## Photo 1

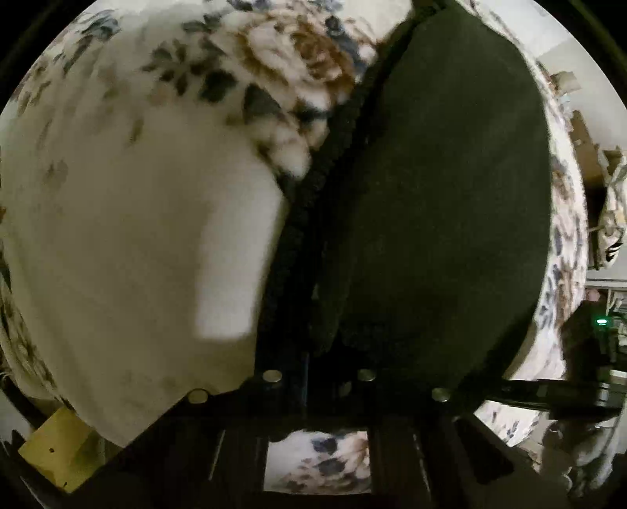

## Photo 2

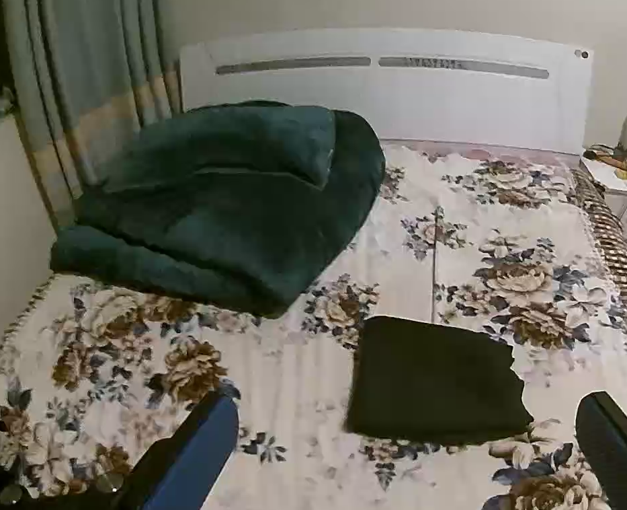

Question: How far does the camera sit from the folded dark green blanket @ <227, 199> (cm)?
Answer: 100.4 cm or so.

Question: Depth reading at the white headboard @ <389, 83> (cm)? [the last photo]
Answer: Approximately 153.9 cm.

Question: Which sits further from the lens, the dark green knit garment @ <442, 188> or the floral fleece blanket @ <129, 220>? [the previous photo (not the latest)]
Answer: The dark green knit garment, it's more distant.

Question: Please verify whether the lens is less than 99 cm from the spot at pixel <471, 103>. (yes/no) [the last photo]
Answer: No.

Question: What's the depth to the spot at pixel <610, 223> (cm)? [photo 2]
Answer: That's 102.8 cm.

